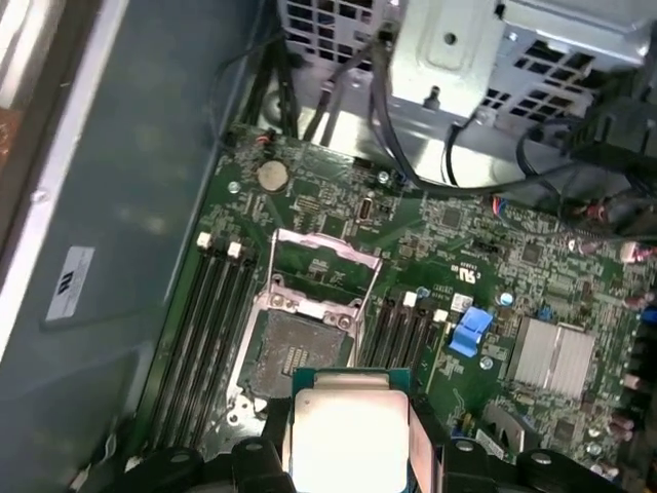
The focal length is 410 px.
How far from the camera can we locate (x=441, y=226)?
0.898 ft

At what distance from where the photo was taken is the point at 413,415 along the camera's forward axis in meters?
0.14

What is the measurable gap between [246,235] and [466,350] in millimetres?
162

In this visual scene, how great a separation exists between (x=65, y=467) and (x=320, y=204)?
0.20m

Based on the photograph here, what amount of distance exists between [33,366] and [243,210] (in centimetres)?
15.2

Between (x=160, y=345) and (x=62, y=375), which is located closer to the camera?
(x=62, y=375)

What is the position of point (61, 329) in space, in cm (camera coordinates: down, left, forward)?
(3.2, 10.8, 16.5)

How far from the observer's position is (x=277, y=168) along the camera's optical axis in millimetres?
271

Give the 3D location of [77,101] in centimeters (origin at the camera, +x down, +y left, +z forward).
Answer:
(-4.7, 7.8, 12.6)

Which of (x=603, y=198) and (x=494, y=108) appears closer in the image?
(x=603, y=198)

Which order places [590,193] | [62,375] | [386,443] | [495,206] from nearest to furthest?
[386,443]
[62,375]
[495,206]
[590,193]

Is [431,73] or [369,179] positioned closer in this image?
[431,73]

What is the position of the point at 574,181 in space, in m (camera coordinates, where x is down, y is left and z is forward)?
(-0.046, -0.164, 0.267)

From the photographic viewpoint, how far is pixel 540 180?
257 mm

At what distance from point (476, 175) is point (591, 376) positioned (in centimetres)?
15.4

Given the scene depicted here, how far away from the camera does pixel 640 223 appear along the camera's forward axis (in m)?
0.27

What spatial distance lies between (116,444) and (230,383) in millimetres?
78

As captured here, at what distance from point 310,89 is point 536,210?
18.4cm

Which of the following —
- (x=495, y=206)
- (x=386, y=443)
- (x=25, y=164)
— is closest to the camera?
(x=25, y=164)

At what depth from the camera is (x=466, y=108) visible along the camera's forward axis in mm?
195

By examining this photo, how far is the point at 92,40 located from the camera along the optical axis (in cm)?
12.7

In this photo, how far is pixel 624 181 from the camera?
0.28m

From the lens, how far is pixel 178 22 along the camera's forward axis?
18.5 cm
